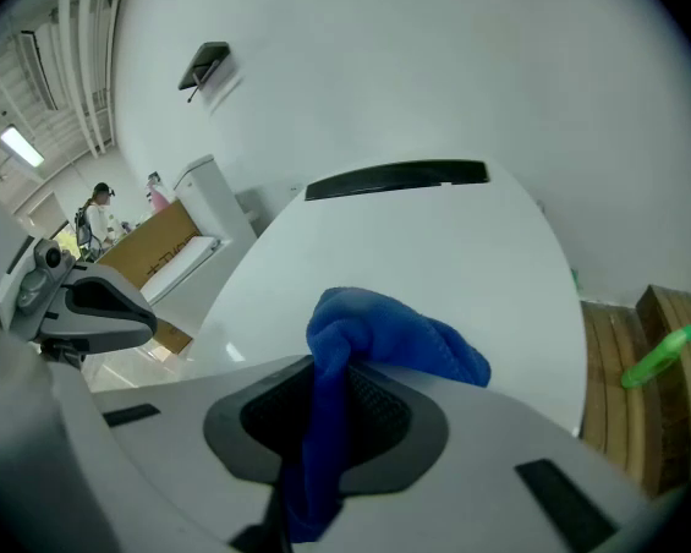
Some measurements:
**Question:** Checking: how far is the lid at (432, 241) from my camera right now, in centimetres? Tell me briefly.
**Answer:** From the lens, the lid at (432, 241) is about 17.0 cm away.

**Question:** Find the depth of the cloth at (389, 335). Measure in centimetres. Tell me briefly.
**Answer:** Measured from the camera, the cloth at (389, 335) is 10.2 cm away.

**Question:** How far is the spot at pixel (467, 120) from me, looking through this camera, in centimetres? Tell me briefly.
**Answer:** The distance from the camera to the spot at pixel (467, 120) is 28.0 cm.

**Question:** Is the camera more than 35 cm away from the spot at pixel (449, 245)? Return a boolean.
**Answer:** False

